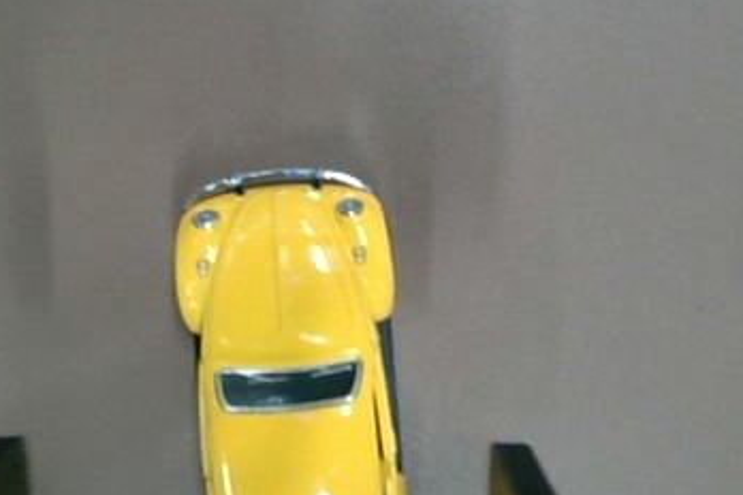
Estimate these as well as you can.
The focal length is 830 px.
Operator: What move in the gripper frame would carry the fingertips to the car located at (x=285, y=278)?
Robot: 0.1 inches right, then 1.4 inches up, then 0.3 inches forward
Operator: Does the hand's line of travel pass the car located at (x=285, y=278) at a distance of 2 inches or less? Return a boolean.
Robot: true
